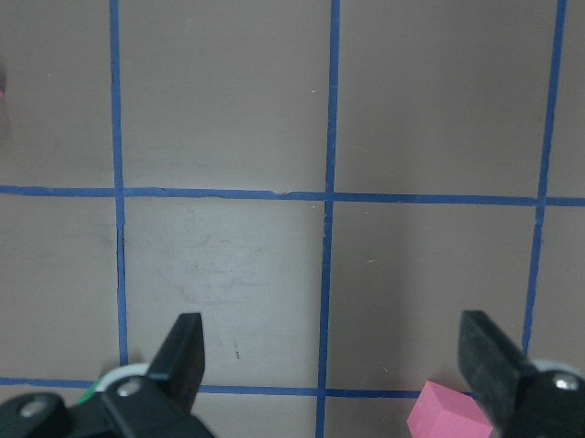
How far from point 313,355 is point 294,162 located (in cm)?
22.7

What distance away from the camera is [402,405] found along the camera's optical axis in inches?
20.14

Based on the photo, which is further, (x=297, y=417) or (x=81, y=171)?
(x=297, y=417)

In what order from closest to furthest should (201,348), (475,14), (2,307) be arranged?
1. (201,348)
2. (475,14)
3. (2,307)

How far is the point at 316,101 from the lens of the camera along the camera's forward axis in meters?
0.47

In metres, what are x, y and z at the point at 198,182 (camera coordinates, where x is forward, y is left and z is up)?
(0.478, 0.113, 0.040)

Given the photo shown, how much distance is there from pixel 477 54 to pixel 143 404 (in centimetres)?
47.9

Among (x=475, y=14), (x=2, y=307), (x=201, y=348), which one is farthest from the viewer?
(x=2, y=307)

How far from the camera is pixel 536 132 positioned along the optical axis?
1.533 ft

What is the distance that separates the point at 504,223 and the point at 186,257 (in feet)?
1.19

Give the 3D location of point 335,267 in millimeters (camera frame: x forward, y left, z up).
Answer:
(490, -41, -58)

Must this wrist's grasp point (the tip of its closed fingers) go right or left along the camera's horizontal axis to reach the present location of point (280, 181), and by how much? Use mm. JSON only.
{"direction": "left", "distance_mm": 34}

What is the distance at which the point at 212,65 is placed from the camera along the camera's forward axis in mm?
461

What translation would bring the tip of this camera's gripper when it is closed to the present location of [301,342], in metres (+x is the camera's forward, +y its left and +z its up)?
(0.343, 0.010, -0.109)

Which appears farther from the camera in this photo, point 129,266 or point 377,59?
point 129,266

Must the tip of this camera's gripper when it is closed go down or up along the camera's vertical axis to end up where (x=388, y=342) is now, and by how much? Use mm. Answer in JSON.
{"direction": "down", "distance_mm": 109}

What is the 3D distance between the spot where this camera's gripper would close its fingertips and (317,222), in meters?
0.33

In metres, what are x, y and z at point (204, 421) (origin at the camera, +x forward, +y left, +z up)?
(0.517, 0.116, -0.248)

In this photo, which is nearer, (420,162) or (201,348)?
(201,348)

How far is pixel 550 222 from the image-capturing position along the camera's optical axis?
480mm

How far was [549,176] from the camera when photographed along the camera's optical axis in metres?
0.47

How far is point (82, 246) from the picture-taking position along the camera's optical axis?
19.27 inches

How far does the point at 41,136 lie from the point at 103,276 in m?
0.17

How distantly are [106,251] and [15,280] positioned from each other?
0.11m

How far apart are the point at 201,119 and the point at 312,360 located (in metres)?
0.30

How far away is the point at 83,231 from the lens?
0.49 m

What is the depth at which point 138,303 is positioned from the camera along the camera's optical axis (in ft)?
1.63
